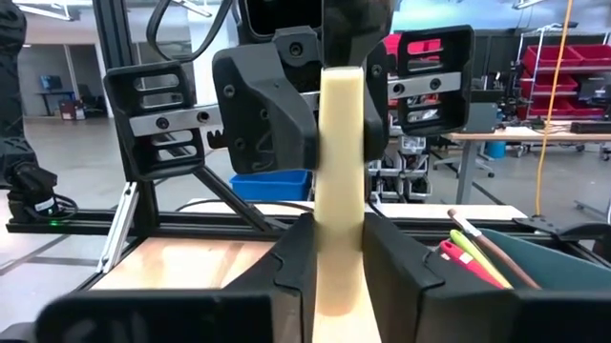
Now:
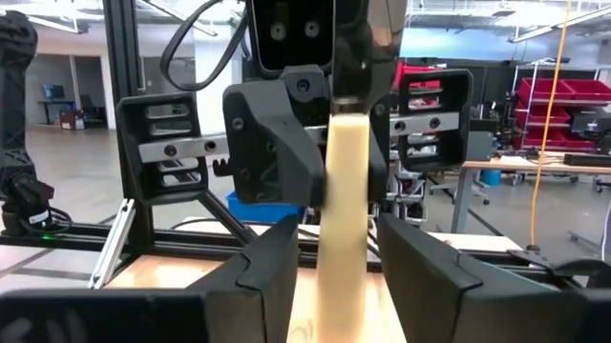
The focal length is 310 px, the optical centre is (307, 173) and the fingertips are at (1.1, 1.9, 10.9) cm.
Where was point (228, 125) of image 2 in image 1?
[219, 92]
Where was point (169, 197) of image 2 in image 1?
[165, 172]
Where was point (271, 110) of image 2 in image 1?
[263, 75]
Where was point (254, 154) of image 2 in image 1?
[247, 122]
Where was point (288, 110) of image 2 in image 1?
[281, 74]
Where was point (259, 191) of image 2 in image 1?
[255, 160]
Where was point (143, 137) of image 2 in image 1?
[134, 110]
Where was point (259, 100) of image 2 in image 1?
[249, 65]
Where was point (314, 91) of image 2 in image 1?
[307, 55]
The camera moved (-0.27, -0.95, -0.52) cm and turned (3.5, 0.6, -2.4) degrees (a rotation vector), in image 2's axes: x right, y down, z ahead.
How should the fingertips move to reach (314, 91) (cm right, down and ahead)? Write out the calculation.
Same point in image 1: (307, 55)
Lens distortion: small, but there's too little parallax to triangulate reliably
Depth by eye ≈ 16.8 cm
Right of the camera = (x − centre x) × depth ÷ focal length = (314 − 307) × 16.8 ÷ 310 = 0.4 cm
Down from the camera = (y − centre y) × depth ÷ focal length = (91 − 173) × 16.8 ÷ 310 = -4.4 cm
From the fingertips = (right, down, depth) − fingertips = (0.4, -4.4, 16.8) − (1.1, 1.9, 10.9) = (-0.7, -6.3, 5.9) cm
Is that point where the fingertips would close? no
